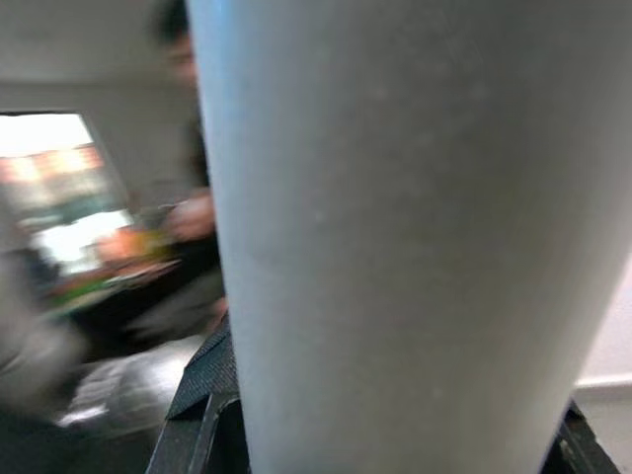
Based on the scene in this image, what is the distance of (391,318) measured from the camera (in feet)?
0.147

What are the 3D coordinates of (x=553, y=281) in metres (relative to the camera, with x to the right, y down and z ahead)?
(0.027, 0.005, 0.044)

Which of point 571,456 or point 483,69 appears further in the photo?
point 571,456

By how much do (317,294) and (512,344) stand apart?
0.023 meters

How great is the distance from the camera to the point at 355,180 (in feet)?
0.136

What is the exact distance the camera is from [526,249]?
4.3 centimetres

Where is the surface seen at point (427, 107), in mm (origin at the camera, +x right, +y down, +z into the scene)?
(11, -13, 40)

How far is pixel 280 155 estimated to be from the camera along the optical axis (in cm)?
4.3

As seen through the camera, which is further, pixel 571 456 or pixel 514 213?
pixel 571 456

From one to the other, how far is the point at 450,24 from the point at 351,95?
0.041 ft

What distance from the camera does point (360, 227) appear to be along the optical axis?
0.140 feet

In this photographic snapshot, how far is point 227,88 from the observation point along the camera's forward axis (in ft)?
0.147

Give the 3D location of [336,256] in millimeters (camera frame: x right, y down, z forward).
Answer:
(2, 2, 44)

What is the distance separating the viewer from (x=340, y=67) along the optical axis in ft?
0.130

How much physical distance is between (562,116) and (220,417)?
0.062 m

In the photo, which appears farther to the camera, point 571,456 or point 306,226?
point 571,456

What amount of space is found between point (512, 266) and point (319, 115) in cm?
2.6

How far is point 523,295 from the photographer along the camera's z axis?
4.4 centimetres

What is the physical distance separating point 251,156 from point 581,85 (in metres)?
0.035

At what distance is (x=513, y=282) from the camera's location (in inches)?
1.71

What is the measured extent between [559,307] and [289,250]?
0.032 m
